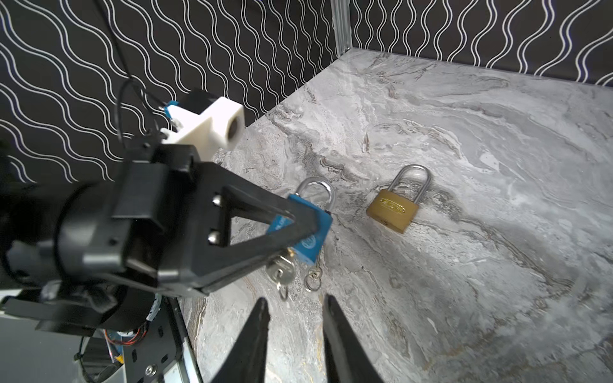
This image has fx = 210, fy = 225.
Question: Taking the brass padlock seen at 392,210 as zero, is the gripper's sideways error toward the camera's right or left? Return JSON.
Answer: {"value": "left"}

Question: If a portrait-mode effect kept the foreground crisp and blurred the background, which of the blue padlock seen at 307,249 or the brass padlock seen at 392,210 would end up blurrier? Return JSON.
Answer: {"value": "the brass padlock"}

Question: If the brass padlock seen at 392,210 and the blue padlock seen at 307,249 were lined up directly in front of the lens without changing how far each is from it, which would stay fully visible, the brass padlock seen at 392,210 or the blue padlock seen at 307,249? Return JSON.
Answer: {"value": "the blue padlock"}

